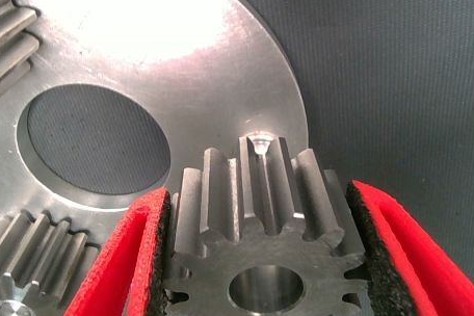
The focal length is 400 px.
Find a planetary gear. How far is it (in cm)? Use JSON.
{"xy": [266, 255], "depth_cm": 7.7}
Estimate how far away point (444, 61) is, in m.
0.117
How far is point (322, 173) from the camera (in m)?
0.085
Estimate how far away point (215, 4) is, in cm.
10.6
